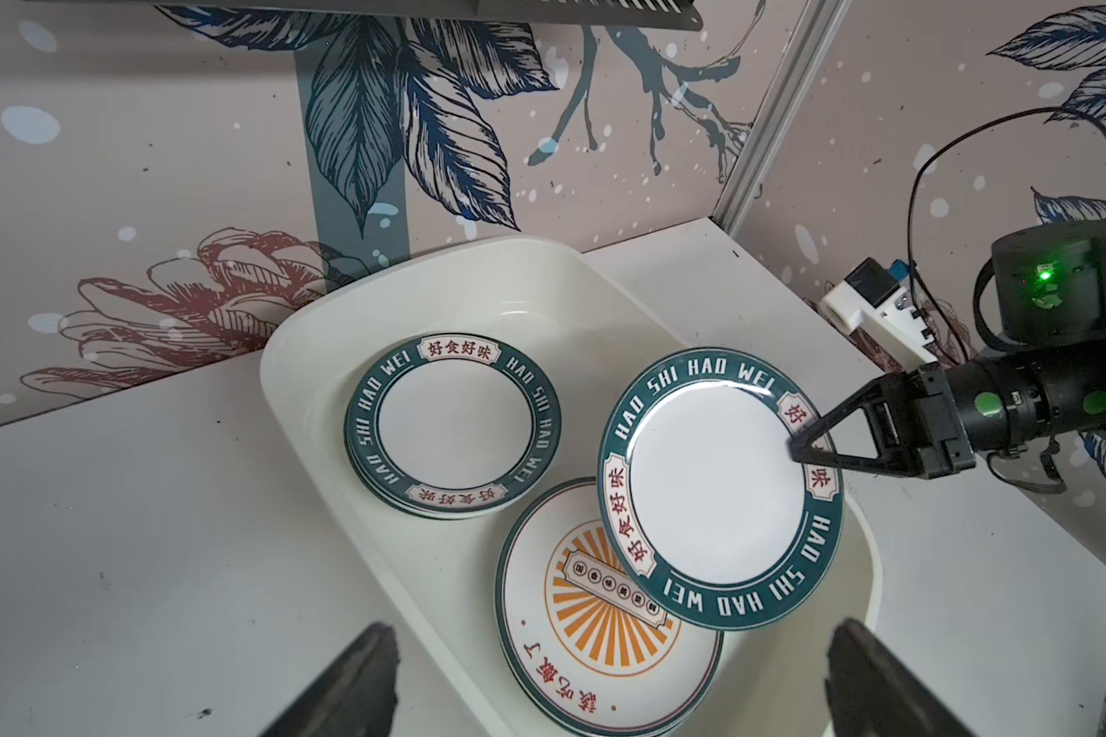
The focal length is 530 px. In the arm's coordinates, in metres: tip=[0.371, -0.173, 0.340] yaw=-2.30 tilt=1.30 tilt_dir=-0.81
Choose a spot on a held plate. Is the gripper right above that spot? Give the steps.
Held plate: at (720, 487)
Going straight down, the gripper lands: below the image
Error right in the image ≈ 0.140 m
Error up in the image ≈ 0.180 m
Image right, in the arm's axes = (cos(yaw), sin(yaw)) = (cos(-2.30), sin(-2.30)) = (-0.666, -0.746)
Image up, in the arm's axes = (-sin(yaw), cos(yaw)) = (0.746, -0.666)
Move = error right × image right + error up × image up = 0.140 × (-0.666, -0.746) + 0.180 × (0.746, -0.666) = (0.041, -0.224) m
Goal = tip + move = (0.371, -0.173) + (0.041, -0.224) = (0.412, -0.397) m
Length of the move = √(0.041² + (-0.224)²) = 0.228 m
Lined up (within 0.02 m)? 0.228 ≥ 0.02, so no
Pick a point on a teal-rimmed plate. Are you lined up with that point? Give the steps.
Teal-rimmed plate: at (451, 434)
Going straight down, the gripper lands: below the image
Error right in the image ≈ -0.061 m
Error up in the image ≈ 0.261 m
Image right, in the arm's axes = (cos(yaw), sin(yaw)) = (cos(-2.30), sin(-2.30)) = (-0.666, -0.746)
Image up, in the arm's axes = (-sin(yaw), cos(yaw)) = (0.746, -0.666)
Move = error right × image right + error up × image up = -0.061 × (-0.666, -0.746) + 0.261 × (0.746, -0.666) = (0.235, -0.128) m
Goal = tip + move = (0.371, -0.173) + (0.235, -0.128) = (0.606, -0.301) m
Length of the move = √(0.235² + (-0.128)²) = 0.268 m
Lined up (within 0.02 m)? 0.268 ≥ 0.02, so no
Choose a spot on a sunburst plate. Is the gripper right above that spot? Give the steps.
Sunburst plate: at (594, 639)
Going straight down, the gripper lands: below the image
Error right in the image ≈ 0.073 m
Error up in the image ≈ 0.115 m
Image right, in the arm's axes = (cos(yaw), sin(yaw)) = (cos(-2.30), sin(-2.30)) = (-0.666, -0.746)
Image up, in the arm's axes = (-sin(yaw), cos(yaw)) = (0.746, -0.666)
Move = error right × image right + error up × image up = 0.073 × (-0.666, -0.746) + 0.115 × (0.746, -0.666) = (0.037, -0.131) m
Goal = tip + move = (0.371, -0.173) + (0.037, -0.131) = (0.408, -0.304) m
Length of the move = √(0.037² + (-0.131)²) = 0.136 m
Lined up (within 0.02 m)? 0.136 ≥ 0.02, so no
